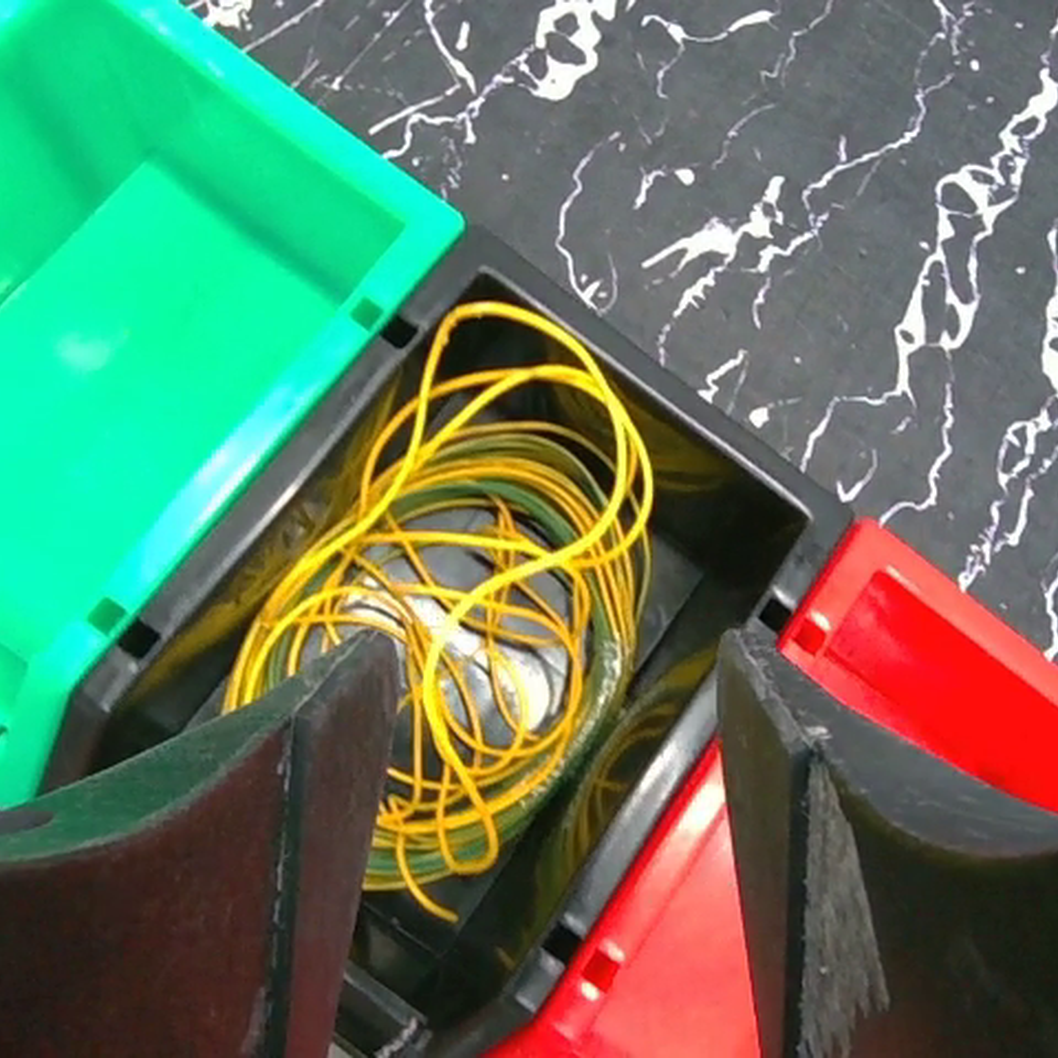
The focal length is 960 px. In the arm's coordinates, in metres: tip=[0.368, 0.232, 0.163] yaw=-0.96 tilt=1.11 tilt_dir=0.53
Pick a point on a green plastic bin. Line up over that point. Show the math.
Green plastic bin: pixel (25, 309)
Spot straight below the gripper: (492, 705)
Error right in the picture ~ -0.142 m
Error up in the picture ~ 0.115 m
Picture right, in the arm's axes = (cos(yaw), sin(yaw)) = (cos(-0.96), sin(-0.96)) = (0.574, -0.819)
Picture up, in the arm's axes = (-sin(yaw), cos(yaw)) = (0.819, 0.574)
Move = error right * picture right + error up * picture up = -0.142 * (0.574, -0.819) + 0.115 * (0.819, 0.574) = (0.013, 0.182) m
New position = tip + move = (0.368, 0.232) + (0.013, 0.182) = (0.381, 0.414) m
Distance to move = sqrt(0.013**2 + 0.182**2) = 0.182 m
Lined up already (within 0.02 m)? 0.182 >= 0.02, so no
